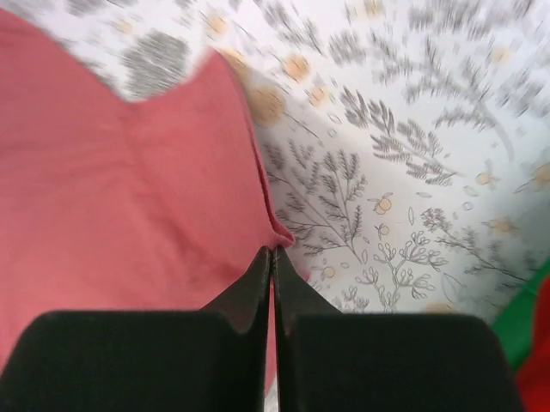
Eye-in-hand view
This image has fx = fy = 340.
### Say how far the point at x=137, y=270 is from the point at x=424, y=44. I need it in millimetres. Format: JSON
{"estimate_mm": 291}

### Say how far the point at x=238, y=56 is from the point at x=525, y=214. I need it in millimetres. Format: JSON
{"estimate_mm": 250}

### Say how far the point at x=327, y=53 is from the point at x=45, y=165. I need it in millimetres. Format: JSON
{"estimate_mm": 258}

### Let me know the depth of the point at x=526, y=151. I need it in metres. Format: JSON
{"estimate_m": 0.245}

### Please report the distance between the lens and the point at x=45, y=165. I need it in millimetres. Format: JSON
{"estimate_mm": 295}

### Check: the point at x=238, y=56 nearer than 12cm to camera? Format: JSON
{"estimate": false}

